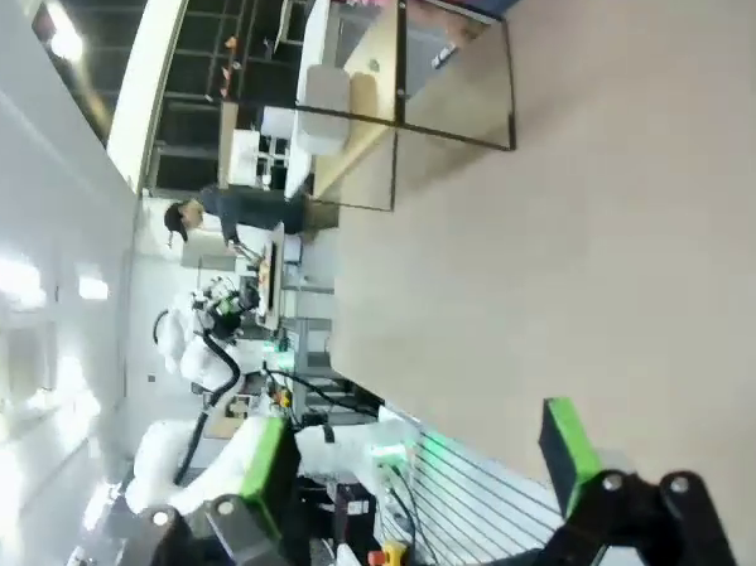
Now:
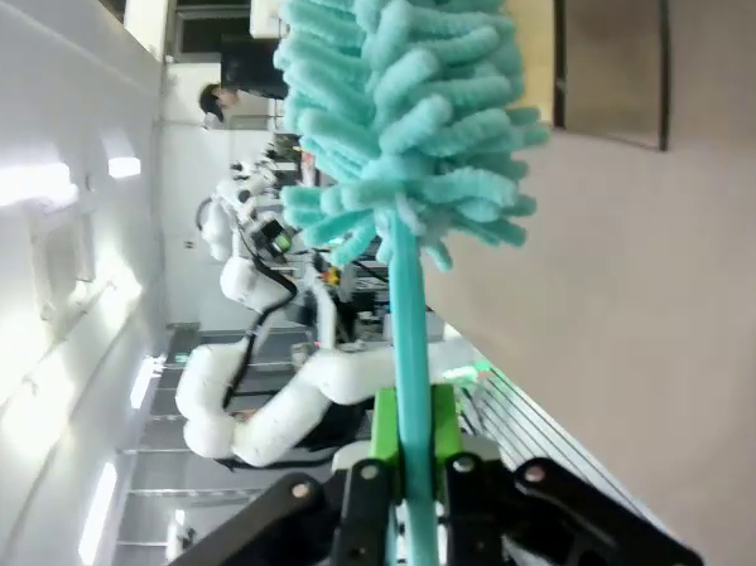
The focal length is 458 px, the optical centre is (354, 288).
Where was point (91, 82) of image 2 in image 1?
[70, 198]
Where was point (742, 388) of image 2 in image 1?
[614, 315]
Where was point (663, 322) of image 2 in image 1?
[533, 292]
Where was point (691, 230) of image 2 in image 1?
[541, 201]
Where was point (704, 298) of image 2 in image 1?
[562, 252]
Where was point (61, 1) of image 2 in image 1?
[50, 110]
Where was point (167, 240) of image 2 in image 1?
[130, 370]
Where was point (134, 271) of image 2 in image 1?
[95, 393]
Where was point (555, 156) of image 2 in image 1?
[441, 197]
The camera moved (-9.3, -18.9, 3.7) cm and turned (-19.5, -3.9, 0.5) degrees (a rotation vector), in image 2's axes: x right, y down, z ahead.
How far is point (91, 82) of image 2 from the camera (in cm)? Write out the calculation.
In image 1: (70, 198)
Lens distortion: too large to triangulate
Estimated depth ≈ 302.3 cm
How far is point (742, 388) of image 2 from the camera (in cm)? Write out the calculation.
In image 1: (614, 315)
Lens distortion: too large to triangulate
Estimated depth ≈ 29.7 cm
